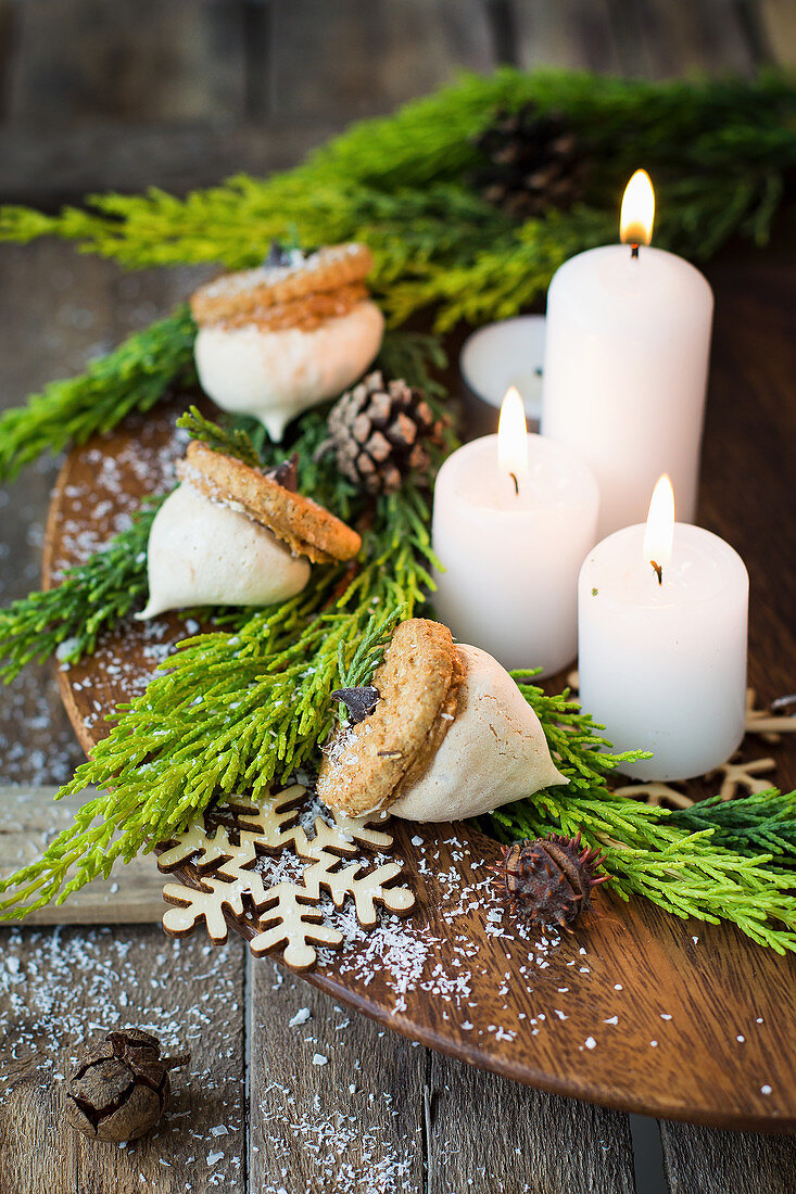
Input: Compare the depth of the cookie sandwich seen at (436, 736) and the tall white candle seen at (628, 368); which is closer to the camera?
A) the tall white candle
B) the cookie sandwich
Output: B
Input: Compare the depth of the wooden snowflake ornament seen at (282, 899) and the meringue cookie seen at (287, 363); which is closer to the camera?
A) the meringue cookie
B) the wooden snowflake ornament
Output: B
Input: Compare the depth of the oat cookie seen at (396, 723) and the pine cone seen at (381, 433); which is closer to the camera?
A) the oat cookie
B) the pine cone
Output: A
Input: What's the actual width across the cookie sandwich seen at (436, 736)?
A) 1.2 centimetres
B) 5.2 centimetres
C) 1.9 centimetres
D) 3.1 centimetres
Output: B
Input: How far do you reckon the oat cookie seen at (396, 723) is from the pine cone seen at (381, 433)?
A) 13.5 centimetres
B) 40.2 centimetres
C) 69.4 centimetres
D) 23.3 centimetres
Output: A
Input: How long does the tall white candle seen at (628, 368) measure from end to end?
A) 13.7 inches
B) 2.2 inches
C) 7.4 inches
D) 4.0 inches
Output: D
